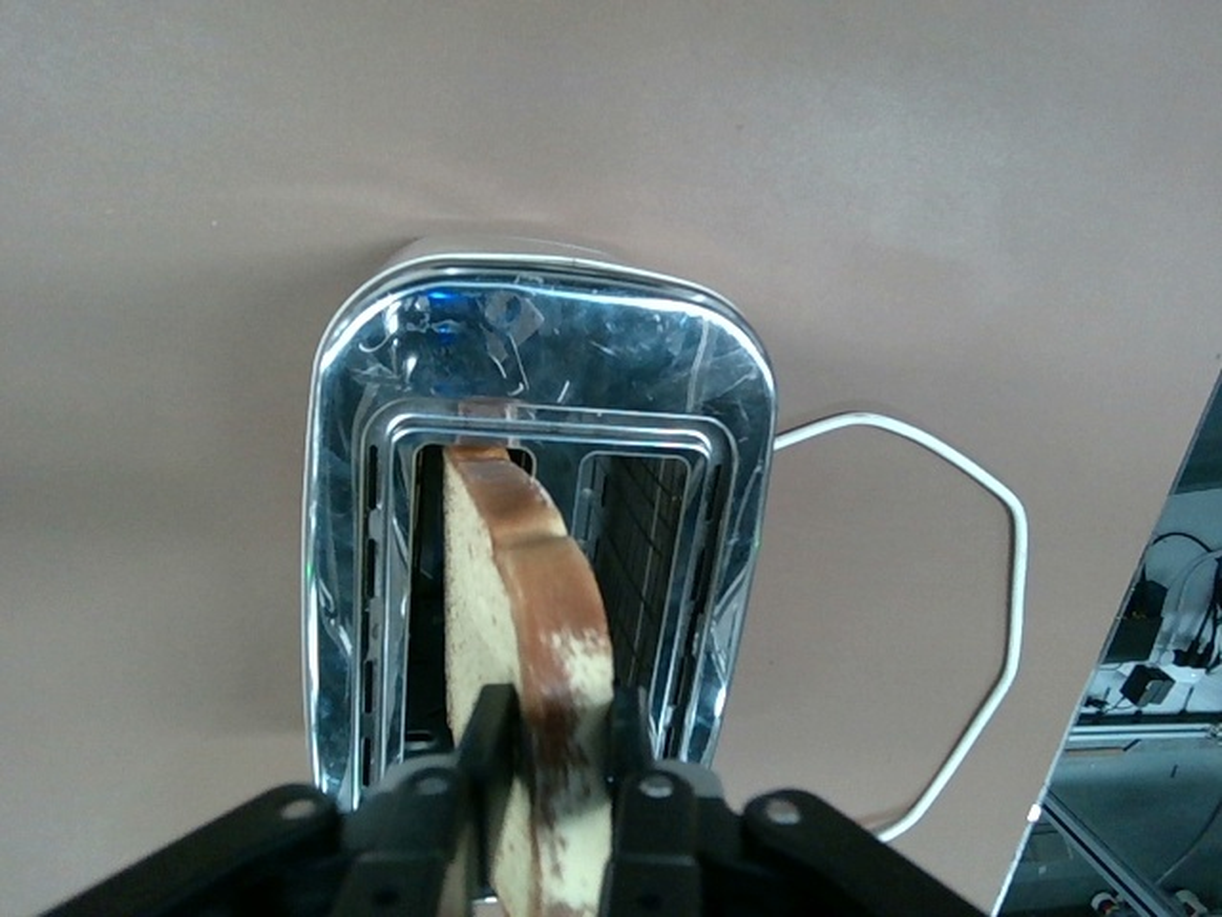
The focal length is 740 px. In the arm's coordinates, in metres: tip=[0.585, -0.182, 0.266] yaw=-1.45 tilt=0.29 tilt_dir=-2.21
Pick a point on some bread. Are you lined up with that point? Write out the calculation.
Bread: at (535, 614)
Where the gripper would land: (567, 730)
Error right in the image ≈ -0.006 m
Error up in the image ≈ 0.028 m
Image right, in the arm's axes = (cos(yaw), sin(yaw)) = (cos(-1.45), sin(-1.45)) = (0.121, -0.993)
Image up, in the arm's axes = (-sin(yaw), cos(yaw)) = (0.993, 0.121)
Move = error right × image right + error up × image up = -0.006 × (0.121, -0.993) + 0.028 × (0.993, 0.121) = (0.027, 0.009) m
New position = tip + move = (0.585, -0.182) + (0.027, 0.009) = (0.612, -0.173) m
Distance to move = √(0.027² + 0.009²) = 0.028 m
Lined up (within 0.02 m)? 0.028 ≥ 0.02, so no
